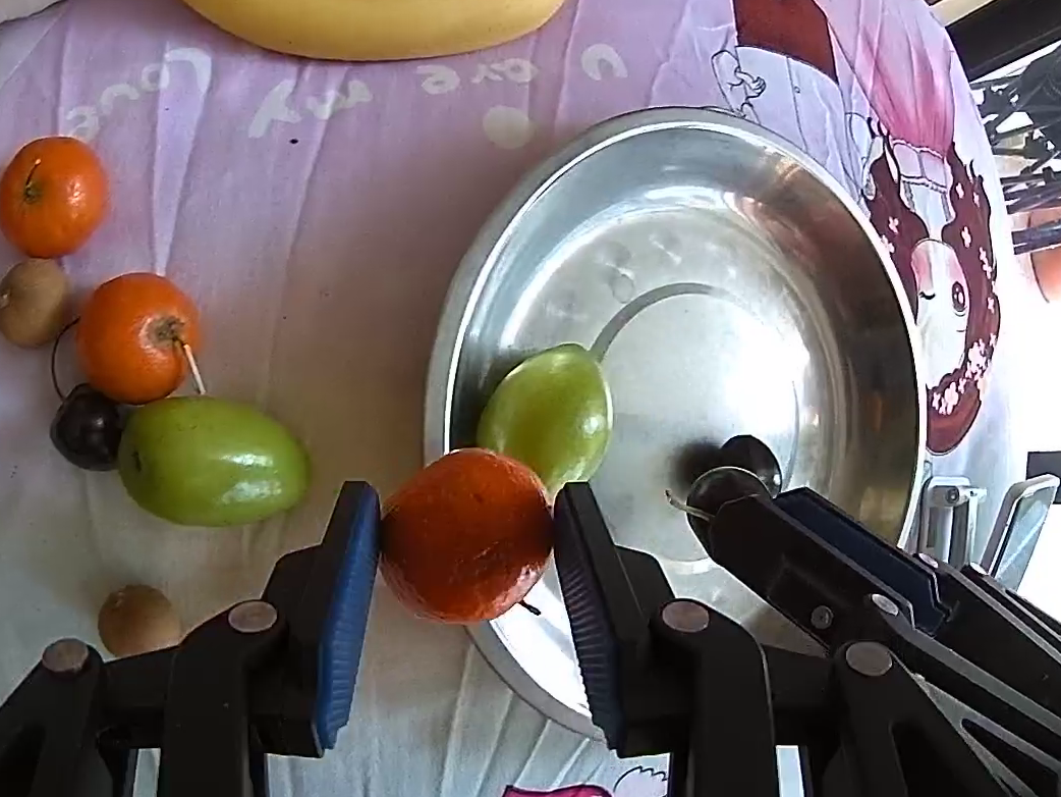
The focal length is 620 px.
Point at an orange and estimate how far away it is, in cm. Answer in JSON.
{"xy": [465, 539], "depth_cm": 11.7}
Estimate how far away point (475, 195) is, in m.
0.21
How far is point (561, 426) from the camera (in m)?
0.18
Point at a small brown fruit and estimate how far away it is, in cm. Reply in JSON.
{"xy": [31, 300], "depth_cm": 15.0}
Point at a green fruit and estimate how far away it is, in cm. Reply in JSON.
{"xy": [206, 461], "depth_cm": 15.1}
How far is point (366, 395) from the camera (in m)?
0.20
